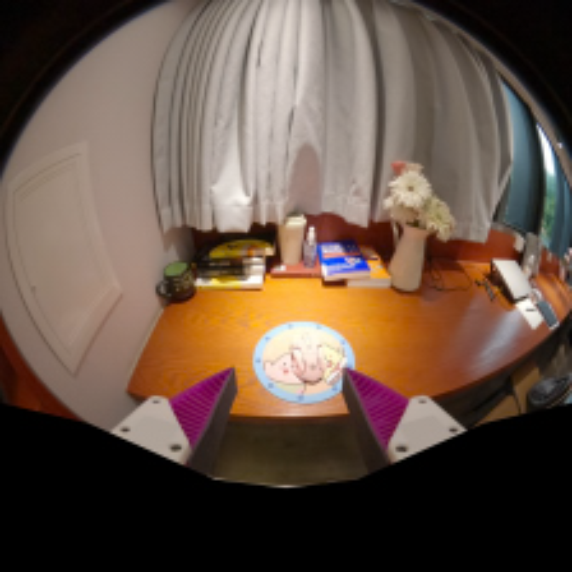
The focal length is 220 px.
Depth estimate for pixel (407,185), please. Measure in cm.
46.6 cm
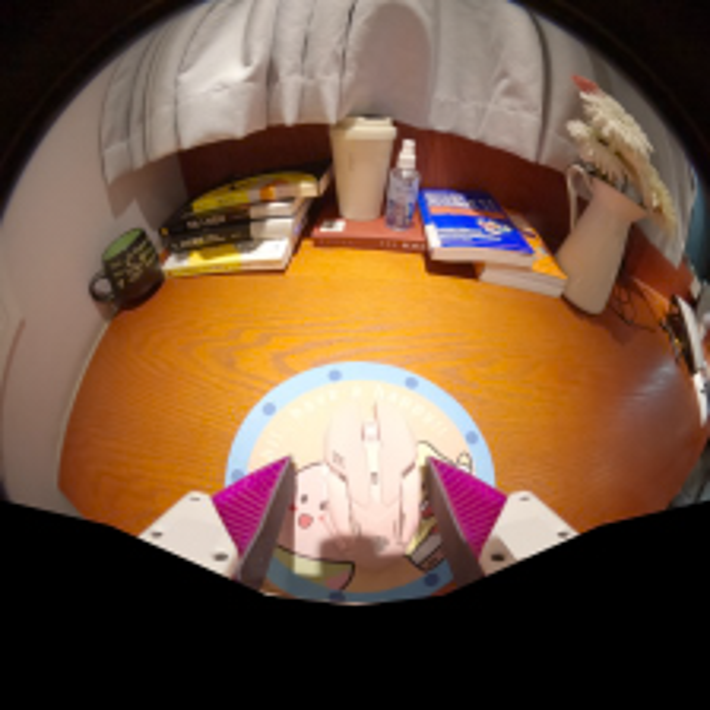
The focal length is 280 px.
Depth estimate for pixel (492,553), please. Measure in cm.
6.4 cm
